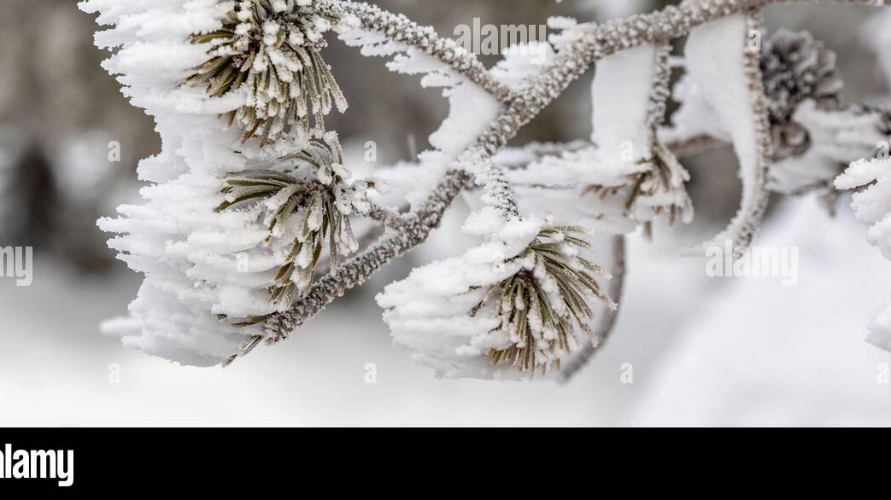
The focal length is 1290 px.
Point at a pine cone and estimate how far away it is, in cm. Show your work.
Pixel: (795, 85)
Edges: (788, 156), (802, 31)
Apparent size = √((802 − 788)² + (156 − 31)²) = 126 px
Real size ≈ 4.5 cm
Depth = focal length × real size ÷ apparent size = 1290 × 4.5 ÷ 126 = 46.1 cm
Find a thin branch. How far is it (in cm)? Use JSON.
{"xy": [576, 63], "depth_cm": 38.6}
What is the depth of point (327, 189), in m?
0.35
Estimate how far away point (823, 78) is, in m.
0.46
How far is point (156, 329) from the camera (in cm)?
34.7
